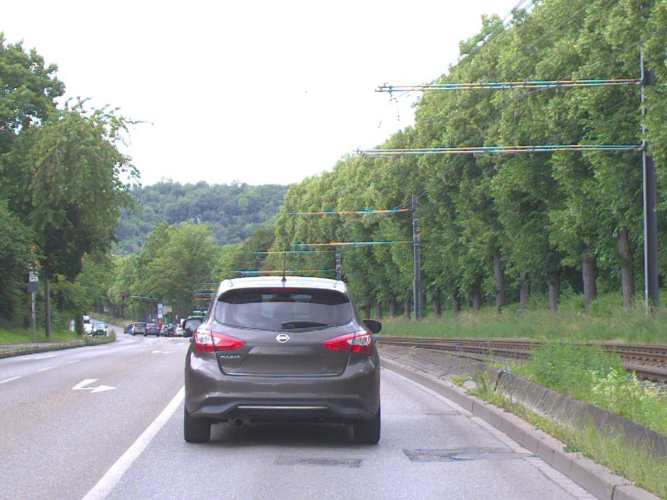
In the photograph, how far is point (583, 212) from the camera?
78.0 meters

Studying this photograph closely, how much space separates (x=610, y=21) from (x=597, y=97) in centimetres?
258

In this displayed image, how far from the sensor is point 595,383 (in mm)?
20111

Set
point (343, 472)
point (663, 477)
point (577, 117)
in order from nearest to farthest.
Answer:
point (663, 477) < point (343, 472) < point (577, 117)

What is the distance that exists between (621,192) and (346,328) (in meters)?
51.9

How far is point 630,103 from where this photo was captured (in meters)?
65.2

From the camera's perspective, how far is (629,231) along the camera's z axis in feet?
241

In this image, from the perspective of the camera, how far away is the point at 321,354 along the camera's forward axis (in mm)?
16970

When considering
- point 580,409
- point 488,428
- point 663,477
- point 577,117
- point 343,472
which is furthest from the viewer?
point 577,117

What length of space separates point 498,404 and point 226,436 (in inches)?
240

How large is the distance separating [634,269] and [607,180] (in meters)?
3.59

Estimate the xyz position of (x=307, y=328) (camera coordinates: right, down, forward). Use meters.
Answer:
(-0.23, 0.67, 17.20)

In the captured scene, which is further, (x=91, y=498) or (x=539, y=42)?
(x=539, y=42)

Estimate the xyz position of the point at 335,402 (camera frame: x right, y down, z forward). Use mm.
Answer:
(14, 1278, 16890)

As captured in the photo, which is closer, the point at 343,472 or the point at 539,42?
the point at 343,472

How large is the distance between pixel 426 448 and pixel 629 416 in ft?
6.88

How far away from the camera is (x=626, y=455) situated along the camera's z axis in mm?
14154

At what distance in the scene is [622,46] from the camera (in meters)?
65.5

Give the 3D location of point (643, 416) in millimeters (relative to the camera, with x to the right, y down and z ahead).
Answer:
(2554, 1360, 16441)

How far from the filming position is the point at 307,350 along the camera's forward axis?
55.8ft

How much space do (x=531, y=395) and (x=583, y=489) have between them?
5.72 meters

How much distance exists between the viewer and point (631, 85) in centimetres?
6517
